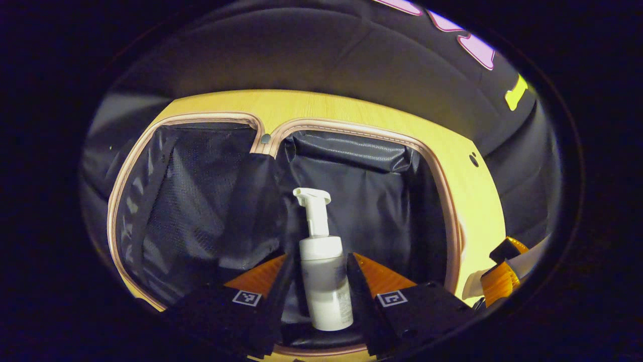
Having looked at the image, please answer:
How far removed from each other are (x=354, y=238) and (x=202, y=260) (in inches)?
7.17

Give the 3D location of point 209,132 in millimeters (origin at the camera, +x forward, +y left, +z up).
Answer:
(185, 164, 87)

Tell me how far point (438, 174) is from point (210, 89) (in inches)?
19.02

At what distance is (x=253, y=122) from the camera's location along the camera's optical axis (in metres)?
0.19

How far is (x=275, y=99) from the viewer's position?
0.913ft

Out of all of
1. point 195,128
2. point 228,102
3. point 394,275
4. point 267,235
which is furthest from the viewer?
point 228,102

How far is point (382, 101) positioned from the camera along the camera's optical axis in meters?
0.33

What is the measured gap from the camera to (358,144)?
20.9 centimetres

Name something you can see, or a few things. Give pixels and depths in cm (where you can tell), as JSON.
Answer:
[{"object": "open suitcase", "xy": [447, 201], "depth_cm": 16.0}, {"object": "white pump bottle", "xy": [324, 281], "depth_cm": 11.2}, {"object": "dark mesh panel", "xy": [186, 201]}, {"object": "light wooden table", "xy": [477, 201]}]

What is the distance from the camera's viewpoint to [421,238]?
0.19 m

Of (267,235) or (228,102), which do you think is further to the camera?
(228,102)

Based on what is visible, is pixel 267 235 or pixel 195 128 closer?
pixel 267 235

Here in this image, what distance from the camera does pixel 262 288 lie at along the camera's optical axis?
0.252ft

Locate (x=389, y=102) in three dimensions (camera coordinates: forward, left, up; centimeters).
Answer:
(32.2, -16.8, 22.9)

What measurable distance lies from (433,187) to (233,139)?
0.29m

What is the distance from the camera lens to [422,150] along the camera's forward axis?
0.21 m

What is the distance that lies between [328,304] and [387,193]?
18.5 cm

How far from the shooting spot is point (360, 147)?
0.21m
